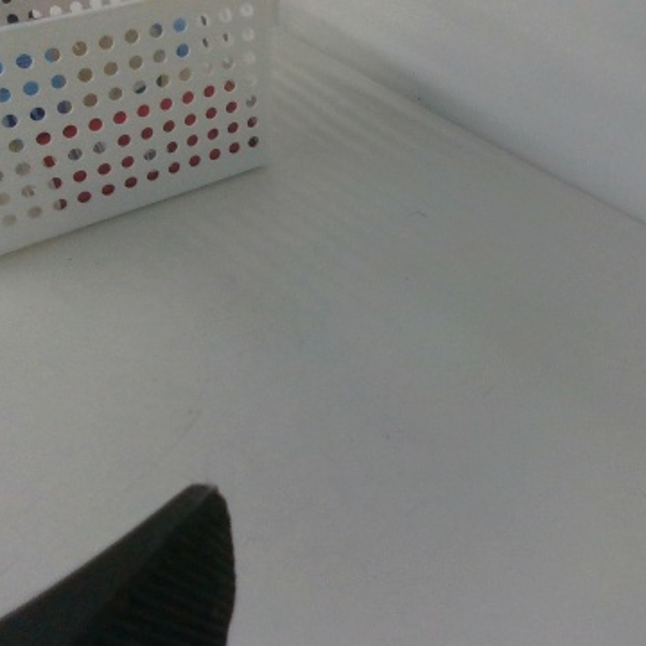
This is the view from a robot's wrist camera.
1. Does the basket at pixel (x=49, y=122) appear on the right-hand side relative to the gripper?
Nope.
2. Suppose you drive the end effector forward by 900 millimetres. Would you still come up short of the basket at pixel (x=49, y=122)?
Nope.
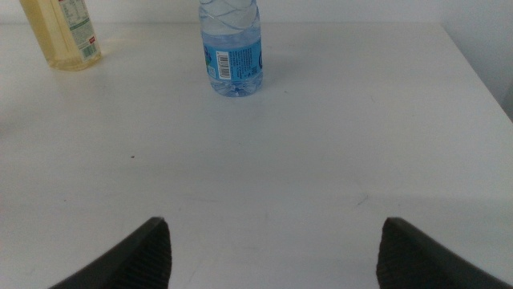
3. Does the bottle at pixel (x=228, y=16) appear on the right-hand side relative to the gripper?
Nope.
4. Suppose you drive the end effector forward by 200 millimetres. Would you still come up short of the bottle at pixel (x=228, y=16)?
Yep.
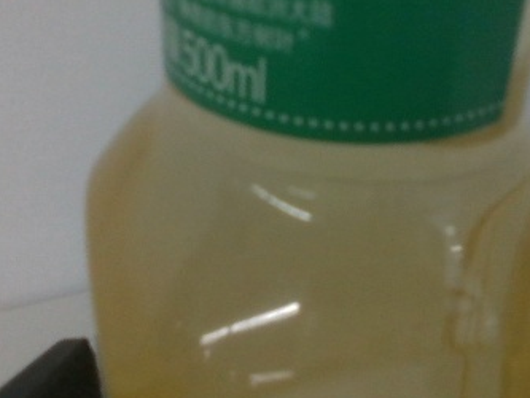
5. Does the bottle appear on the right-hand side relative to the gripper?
Yep.
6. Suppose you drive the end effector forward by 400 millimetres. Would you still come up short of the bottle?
Nope.
